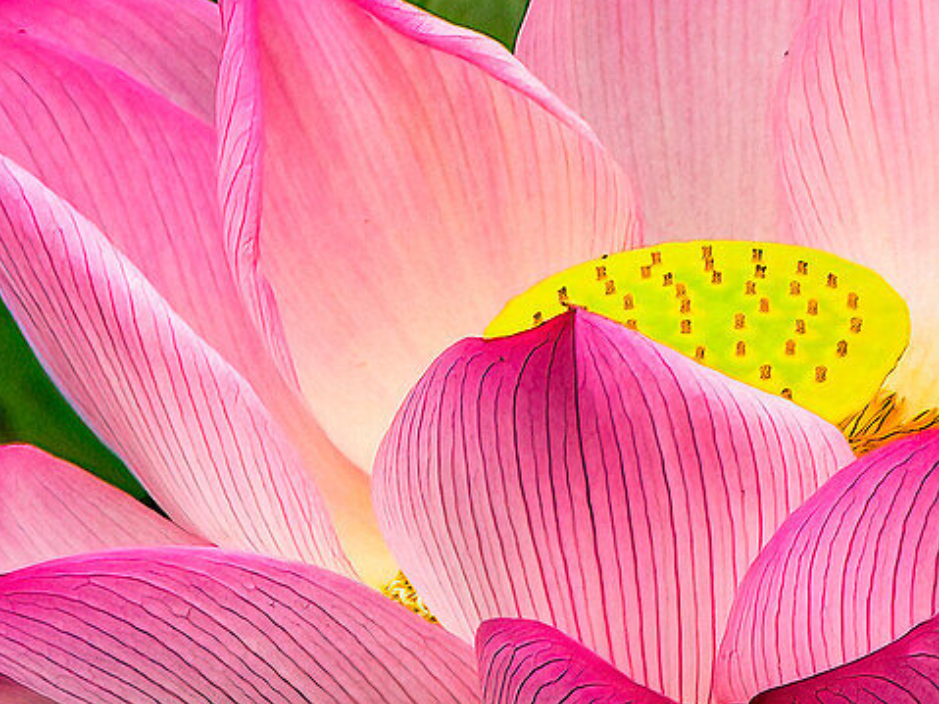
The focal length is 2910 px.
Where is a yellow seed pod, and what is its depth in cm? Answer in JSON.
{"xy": [741, 314], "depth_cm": 36.5}
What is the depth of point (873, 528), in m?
0.29
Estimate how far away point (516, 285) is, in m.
0.38
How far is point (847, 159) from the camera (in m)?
0.37
